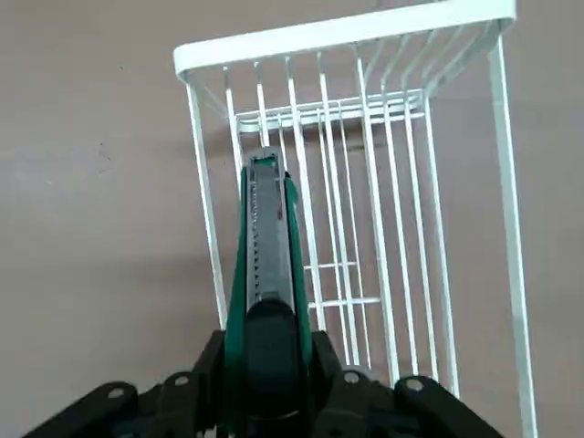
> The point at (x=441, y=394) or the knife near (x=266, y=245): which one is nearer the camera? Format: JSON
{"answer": "point at (x=441, y=394)"}
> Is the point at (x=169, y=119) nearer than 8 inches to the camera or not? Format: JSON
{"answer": false}
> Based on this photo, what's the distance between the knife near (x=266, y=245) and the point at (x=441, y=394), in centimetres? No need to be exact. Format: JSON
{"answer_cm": 9}
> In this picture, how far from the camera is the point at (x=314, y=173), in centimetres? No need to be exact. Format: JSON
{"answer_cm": 35}
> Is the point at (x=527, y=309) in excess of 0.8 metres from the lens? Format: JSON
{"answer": false}
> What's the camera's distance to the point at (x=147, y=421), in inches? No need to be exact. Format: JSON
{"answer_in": 3}
